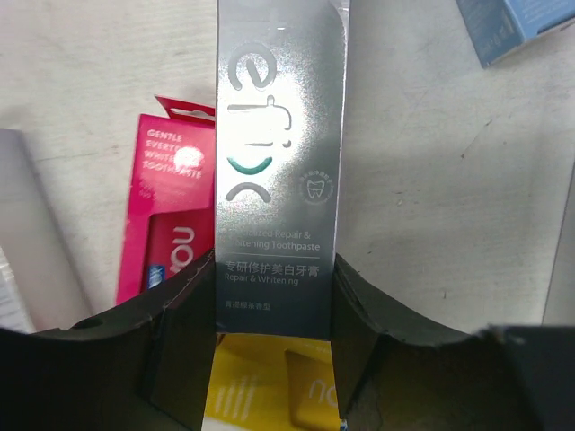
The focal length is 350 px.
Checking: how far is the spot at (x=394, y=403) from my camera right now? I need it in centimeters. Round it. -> The depth is 6 cm.
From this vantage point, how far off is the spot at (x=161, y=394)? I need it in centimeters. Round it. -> Its depth is about 8 cm.
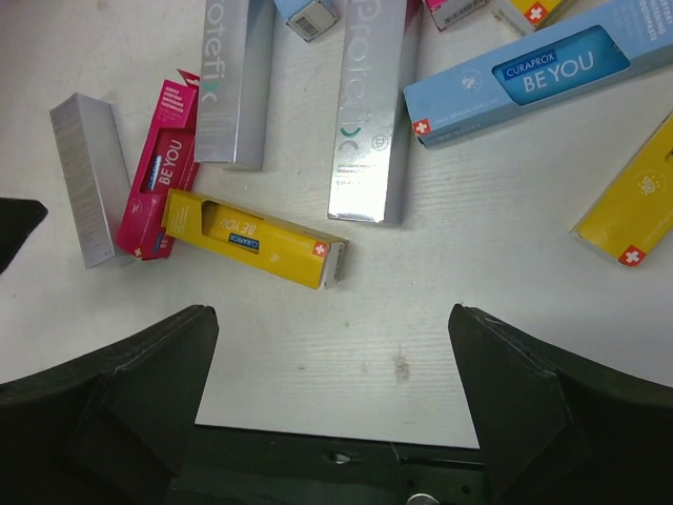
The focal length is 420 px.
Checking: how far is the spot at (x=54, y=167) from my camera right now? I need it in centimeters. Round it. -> The depth is 47 cm.
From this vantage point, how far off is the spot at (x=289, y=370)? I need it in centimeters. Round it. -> Its depth is about 35 cm.
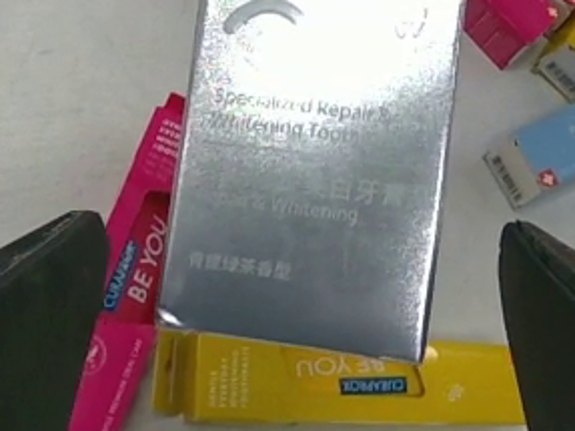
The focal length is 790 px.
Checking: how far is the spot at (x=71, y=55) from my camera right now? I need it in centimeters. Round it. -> The depth is 40 cm.
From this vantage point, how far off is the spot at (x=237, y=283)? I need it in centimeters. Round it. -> Its depth is about 13 cm.
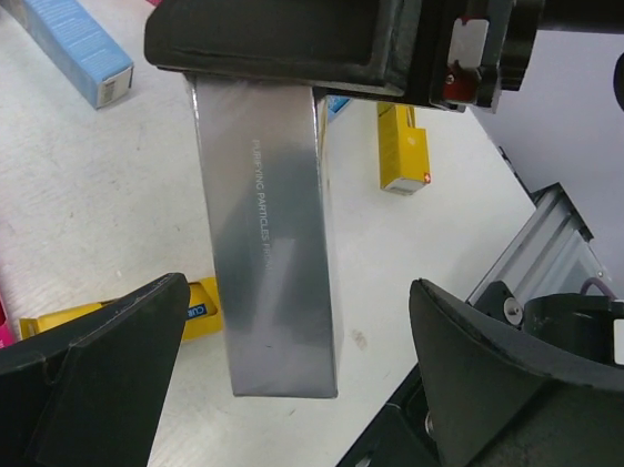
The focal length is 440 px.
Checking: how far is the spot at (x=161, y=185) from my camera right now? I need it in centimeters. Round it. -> The depth is 33 cm.
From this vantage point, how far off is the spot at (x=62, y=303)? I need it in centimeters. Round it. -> Its depth is about 28 cm.
